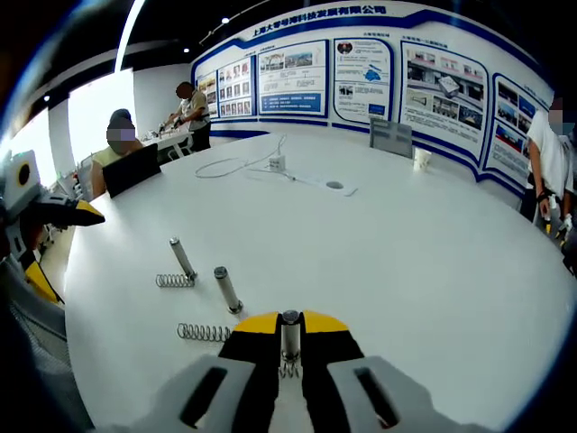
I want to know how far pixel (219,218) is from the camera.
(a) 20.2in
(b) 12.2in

(b)

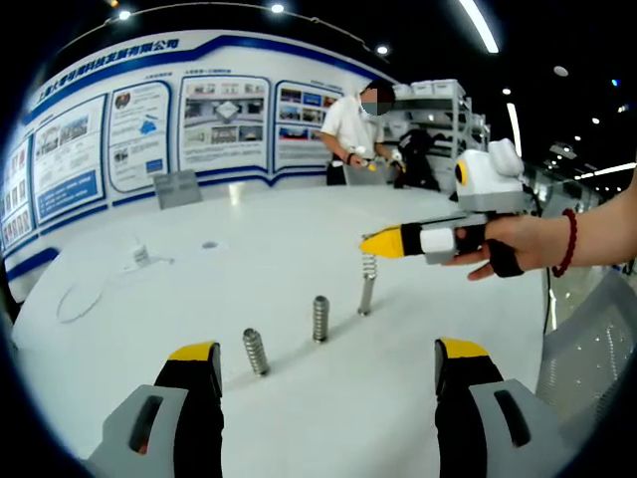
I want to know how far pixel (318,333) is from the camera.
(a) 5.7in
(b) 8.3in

(b)

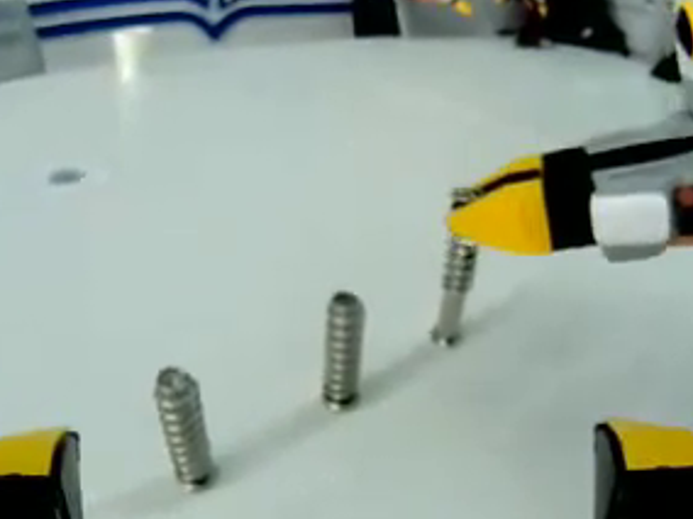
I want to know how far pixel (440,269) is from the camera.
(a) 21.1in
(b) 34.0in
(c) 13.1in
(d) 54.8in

(c)

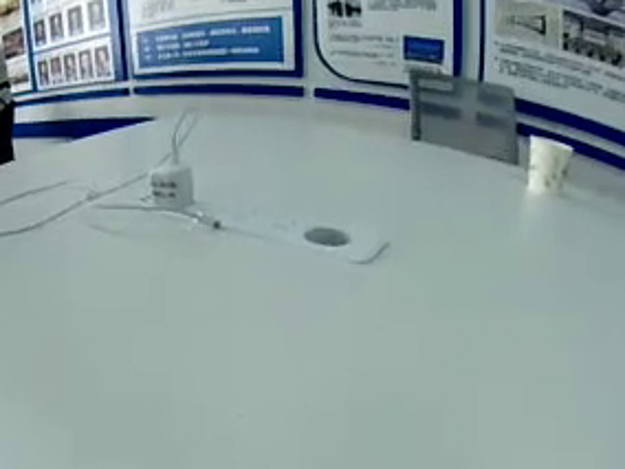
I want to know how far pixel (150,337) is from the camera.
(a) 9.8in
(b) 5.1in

(a)

